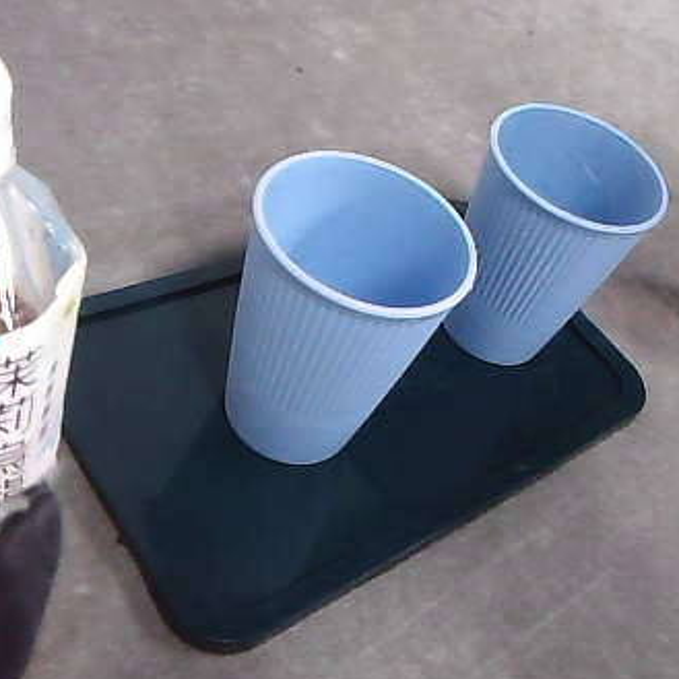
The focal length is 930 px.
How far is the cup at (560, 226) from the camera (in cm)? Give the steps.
Physical size ~ 12.2 cm
Edge pixels: (520, 362), (593, 119)
Apparent size = sqrt((593 - 520)**2 + (362 - 119)**2) = 254 px
Depth = focal length * physical size / apparent size = 930 * 12.2 / 254 = 44.7 cm
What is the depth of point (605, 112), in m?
0.689
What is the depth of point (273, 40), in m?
0.608
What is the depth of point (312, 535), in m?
0.364
